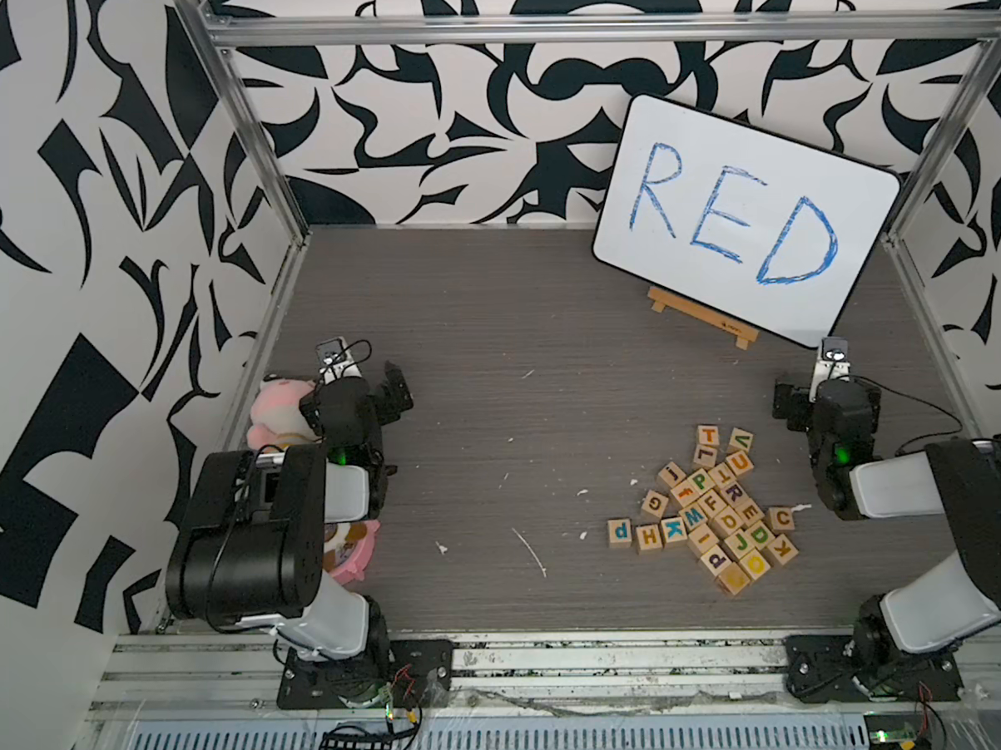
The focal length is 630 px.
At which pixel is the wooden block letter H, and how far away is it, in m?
(648, 535), 0.835 m
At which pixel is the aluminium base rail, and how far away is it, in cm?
(482, 673), 76.8 cm
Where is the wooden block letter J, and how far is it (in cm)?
(740, 543), 83.2 cm
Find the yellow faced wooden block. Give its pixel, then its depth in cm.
(731, 579), 80.3 cm
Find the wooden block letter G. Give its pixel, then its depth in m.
(653, 505), 0.859 m
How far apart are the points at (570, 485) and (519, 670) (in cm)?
23.9
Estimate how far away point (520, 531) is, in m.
0.867
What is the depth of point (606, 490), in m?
0.909
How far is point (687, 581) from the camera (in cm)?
83.2
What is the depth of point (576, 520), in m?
0.876
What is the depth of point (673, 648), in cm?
78.8
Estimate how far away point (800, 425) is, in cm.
90.3
